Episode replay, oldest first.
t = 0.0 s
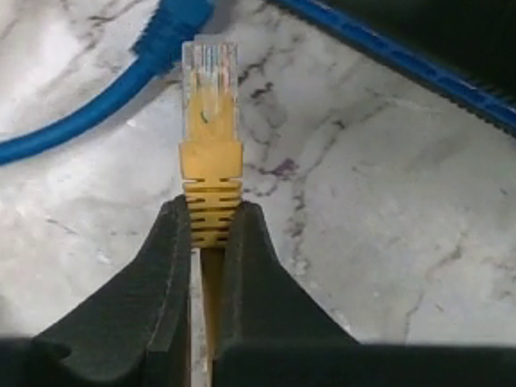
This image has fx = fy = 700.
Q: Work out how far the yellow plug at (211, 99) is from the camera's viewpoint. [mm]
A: 144 millimetres
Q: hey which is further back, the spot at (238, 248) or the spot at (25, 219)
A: The spot at (25, 219)
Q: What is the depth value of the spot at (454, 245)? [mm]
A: 204 millimetres
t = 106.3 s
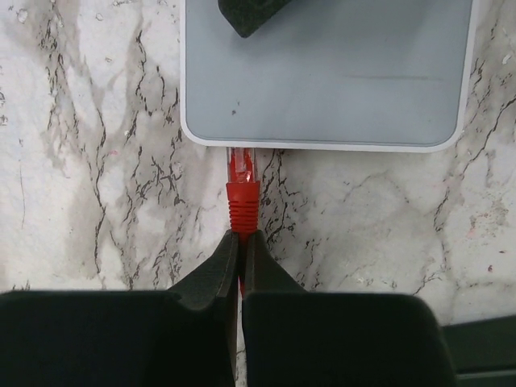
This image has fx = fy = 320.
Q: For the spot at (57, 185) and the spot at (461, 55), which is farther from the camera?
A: The spot at (57, 185)
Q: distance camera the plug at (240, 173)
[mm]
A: 130 millimetres
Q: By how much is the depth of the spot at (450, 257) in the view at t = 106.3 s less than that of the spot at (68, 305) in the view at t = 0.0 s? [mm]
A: 53 millimetres
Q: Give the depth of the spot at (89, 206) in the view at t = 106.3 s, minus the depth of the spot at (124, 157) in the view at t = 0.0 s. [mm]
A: -31 millimetres
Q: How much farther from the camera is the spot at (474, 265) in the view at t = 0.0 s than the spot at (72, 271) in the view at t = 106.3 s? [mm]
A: 32 millimetres
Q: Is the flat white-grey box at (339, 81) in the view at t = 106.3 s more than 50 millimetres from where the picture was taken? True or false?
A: True
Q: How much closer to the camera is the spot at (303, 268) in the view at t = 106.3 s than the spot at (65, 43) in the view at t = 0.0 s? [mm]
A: 38 millimetres
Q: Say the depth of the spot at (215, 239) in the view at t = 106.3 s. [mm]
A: 157 millimetres
